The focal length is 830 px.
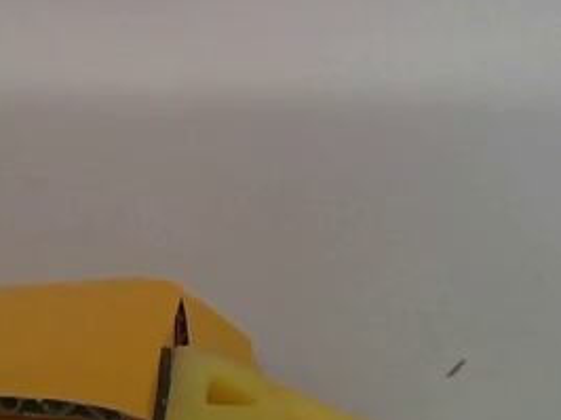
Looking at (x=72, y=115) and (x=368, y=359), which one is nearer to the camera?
(x=368, y=359)

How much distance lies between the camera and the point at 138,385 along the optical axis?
0.084m

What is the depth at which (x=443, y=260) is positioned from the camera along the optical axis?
8.63 inches

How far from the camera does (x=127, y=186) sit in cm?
23.1

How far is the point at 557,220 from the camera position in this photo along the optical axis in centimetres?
22.1

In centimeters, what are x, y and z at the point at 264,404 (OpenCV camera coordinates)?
(-0.2, 1.8, 8.3)

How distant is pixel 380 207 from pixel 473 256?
1.00 inches

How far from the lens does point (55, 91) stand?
242 mm

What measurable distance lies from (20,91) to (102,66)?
2.7 centimetres

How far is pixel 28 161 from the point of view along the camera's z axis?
0.235 m

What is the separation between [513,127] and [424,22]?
4.0cm

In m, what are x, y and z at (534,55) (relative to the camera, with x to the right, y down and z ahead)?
(0.070, -0.043, 0.237)

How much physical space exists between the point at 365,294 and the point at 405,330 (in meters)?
0.013

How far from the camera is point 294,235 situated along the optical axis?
22.3 cm

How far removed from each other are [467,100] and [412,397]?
0.265 ft

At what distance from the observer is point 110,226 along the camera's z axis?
0.227 meters

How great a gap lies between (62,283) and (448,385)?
99mm

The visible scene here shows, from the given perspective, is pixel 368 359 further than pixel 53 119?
No

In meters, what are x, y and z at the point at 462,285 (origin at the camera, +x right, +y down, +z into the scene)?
(0.044, 0.018, 0.217)

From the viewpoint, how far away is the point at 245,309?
0.218 m
